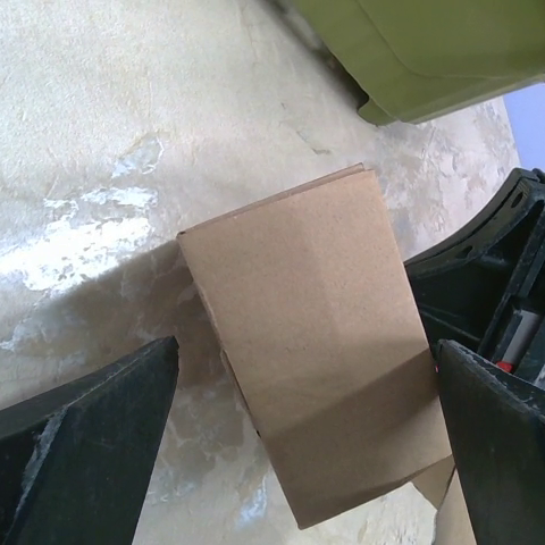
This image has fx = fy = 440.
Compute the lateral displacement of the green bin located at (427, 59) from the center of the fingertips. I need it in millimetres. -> For the green bin located at (427, 59): 71 millimetres right.
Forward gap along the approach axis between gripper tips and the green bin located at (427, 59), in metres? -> 0.203 metres in the pointing direction.
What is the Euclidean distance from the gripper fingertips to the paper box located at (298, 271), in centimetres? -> 3.3 centimetres from the fingertips.
